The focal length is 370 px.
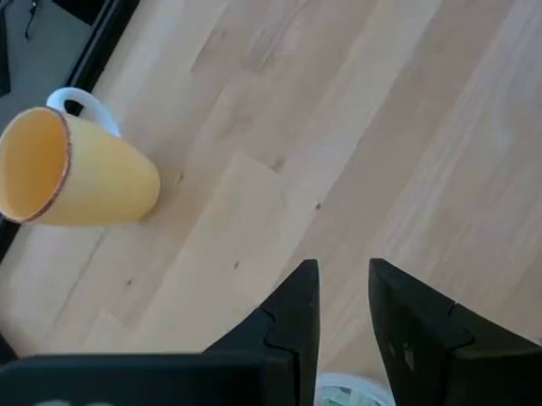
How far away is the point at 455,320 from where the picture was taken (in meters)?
0.064

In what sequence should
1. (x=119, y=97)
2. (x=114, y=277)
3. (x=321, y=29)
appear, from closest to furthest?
1. (x=321, y=29)
2. (x=114, y=277)
3. (x=119, y=97)

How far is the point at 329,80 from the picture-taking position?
0.291 m

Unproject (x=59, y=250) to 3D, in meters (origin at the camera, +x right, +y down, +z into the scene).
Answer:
(-0.221, 0.051, 0.405)

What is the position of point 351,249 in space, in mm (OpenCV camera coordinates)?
(59, 34, 262)

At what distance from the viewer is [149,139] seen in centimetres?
37.0

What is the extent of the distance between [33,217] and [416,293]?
0.904 ft

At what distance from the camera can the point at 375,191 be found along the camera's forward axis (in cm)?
26.1

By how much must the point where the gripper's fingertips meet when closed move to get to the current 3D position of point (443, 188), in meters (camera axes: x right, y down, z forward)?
(0.097, -0.030, 0.132)

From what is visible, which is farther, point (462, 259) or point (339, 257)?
point (339, 257)

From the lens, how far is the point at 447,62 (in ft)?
0.821

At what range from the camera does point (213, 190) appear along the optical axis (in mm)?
326

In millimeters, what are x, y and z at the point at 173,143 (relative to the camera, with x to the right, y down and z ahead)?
(-91, -56, 355)

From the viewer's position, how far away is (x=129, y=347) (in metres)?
0.342

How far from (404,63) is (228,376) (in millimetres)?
279

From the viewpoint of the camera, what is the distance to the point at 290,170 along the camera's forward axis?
0.295 meters

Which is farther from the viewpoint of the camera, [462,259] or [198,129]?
[198,129]

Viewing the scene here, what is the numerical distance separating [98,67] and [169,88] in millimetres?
104

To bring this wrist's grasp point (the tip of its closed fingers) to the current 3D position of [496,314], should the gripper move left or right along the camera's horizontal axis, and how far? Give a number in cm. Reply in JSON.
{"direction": "right", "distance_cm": 12.0}

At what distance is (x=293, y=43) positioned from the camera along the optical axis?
1.024 feet

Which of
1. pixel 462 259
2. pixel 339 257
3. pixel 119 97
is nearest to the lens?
pixel 462 259

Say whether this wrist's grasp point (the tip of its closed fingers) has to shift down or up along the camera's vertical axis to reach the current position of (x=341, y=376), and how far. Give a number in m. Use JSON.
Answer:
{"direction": "down", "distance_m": 0.095}

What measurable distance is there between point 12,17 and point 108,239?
2.585 m

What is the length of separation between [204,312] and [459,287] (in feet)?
0.655

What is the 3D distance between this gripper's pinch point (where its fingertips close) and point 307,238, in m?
0.172

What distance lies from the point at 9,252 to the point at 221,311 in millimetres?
294

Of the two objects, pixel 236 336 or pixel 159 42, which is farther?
pixel 159 42
